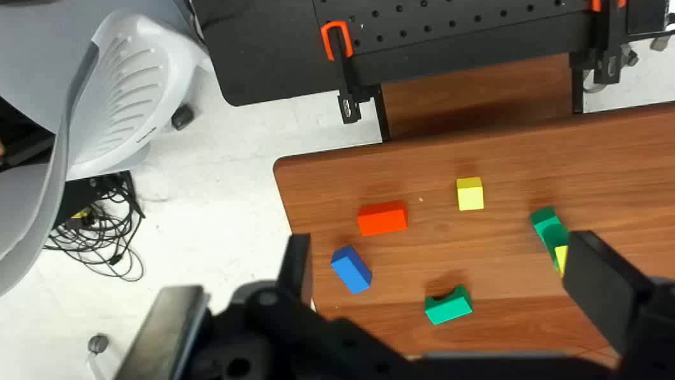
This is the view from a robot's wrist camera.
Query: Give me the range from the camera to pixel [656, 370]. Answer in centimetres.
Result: 8.0 centimetres
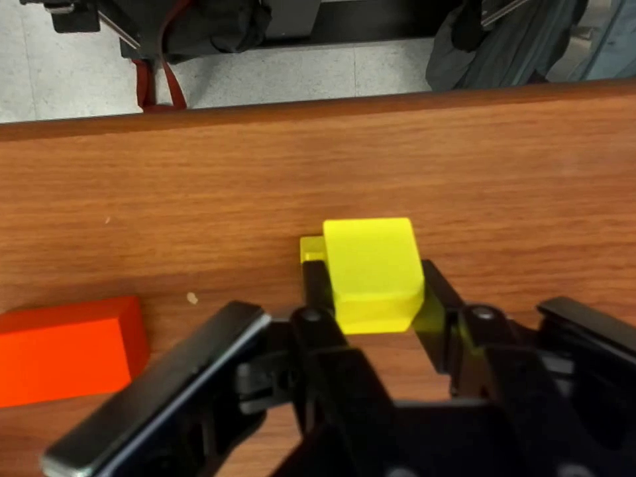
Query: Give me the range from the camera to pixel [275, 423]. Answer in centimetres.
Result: 22.7 centimetres
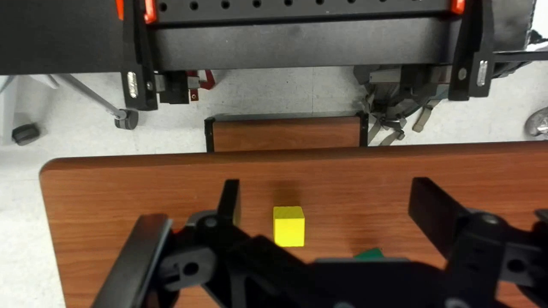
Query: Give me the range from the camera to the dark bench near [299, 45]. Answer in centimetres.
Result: 27.6 centimetres
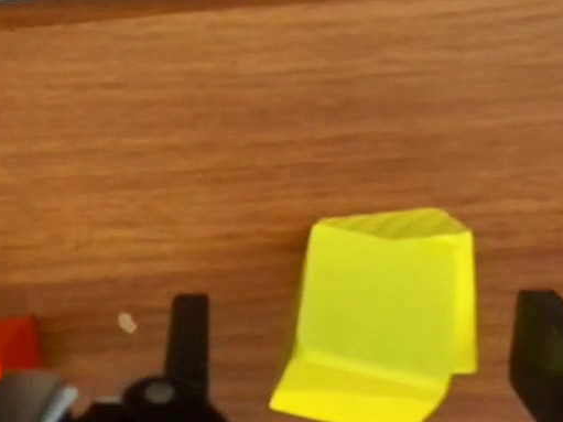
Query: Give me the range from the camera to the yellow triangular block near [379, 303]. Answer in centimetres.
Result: 16.7 centimetres
